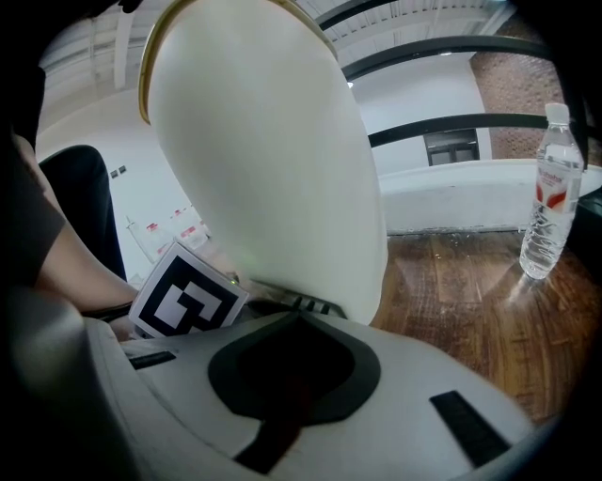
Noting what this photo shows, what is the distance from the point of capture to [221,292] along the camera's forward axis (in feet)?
0.300

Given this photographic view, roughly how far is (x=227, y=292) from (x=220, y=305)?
0.037 feet

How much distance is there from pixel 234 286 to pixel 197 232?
216.0cm

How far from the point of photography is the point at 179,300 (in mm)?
75

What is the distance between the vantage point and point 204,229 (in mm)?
1820

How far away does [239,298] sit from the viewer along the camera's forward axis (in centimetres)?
9.9

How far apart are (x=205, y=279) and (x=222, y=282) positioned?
0.012 metres

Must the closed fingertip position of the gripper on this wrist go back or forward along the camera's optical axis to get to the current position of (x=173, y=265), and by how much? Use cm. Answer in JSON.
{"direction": "back", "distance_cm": 3.1}

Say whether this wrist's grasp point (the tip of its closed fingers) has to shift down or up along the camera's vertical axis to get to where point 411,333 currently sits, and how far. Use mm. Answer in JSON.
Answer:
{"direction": "down", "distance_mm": 73}

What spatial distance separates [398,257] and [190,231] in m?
2.226

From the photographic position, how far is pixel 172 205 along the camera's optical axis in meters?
1.558

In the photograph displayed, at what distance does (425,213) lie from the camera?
0.274 meters

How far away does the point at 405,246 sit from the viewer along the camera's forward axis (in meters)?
0.281

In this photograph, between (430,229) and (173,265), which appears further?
(430,229)

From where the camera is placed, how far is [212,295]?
0.088 meters

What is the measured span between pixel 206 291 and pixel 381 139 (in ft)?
1.512

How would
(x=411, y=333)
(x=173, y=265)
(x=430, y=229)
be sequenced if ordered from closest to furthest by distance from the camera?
(x=173, y=265) → (x=411, y=333) → (x=430, y=229)

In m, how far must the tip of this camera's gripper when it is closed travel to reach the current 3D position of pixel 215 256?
0.964

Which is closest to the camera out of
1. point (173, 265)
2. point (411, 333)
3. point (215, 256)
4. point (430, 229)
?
point (173, 265)

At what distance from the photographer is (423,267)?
216 millimetres

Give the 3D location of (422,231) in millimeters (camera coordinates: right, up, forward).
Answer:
(301, 20, 288)

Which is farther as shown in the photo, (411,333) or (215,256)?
(215,256)

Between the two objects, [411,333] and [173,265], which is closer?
[173,265]

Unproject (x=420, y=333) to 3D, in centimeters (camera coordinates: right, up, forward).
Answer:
(15.9, -12.5, 13.4)

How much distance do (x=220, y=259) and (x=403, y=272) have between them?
86.3 centimetres

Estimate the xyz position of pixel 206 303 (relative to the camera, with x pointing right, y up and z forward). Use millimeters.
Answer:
(-67, -46, 85)

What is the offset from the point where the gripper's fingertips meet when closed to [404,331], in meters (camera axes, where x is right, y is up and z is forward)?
(0.150, -0.073, 0.043)
